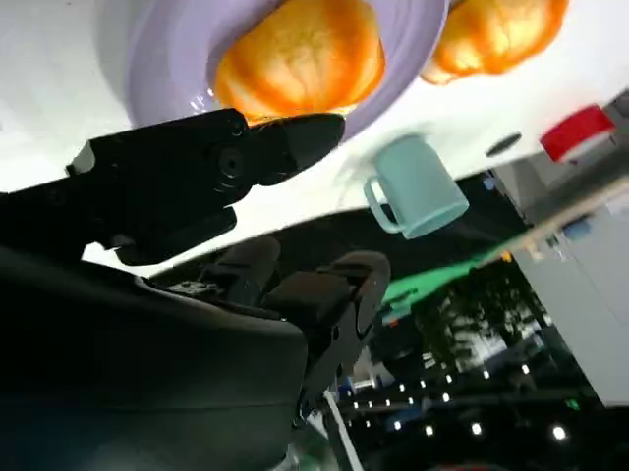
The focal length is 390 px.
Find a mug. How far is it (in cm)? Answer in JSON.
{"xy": [418, 195], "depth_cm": 40.0}
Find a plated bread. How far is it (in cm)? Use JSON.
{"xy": [300, 55], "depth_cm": 19.3}
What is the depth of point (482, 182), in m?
1.035
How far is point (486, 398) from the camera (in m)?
4.182
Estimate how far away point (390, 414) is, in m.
4.506
